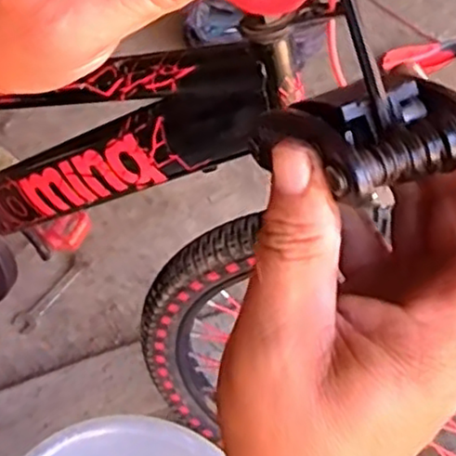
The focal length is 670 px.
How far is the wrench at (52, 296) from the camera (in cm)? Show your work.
Opposite edges: (84, 257), (16, 330)
Real size across the line of sight ~ 17.3 cm
Size in the image = sqrt((84 - 16)**2 + (330 - 257)**2) = 100 px
Distance = focal length * real size / size in the image = 670 * 17.3 / 100 = 115.9 cm
